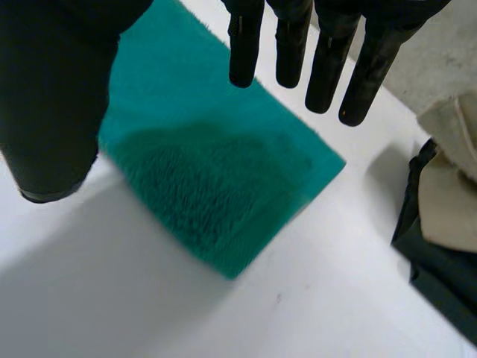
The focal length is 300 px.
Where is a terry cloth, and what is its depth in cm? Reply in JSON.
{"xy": [224, 165], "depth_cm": 20.2}
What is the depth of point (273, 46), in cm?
40.7
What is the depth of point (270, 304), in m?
0.161
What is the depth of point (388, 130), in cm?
43.2
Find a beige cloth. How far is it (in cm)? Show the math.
Pixel: (448, 190)
Endpoints: (447, 99), (447, 247)
Apparent span = 247 - 99 = 148 px
Physical span ~ 10.9 cm
Depth = focal length * physical span / apparent span = 300 * 10.9 / 148 = 22.1 cm
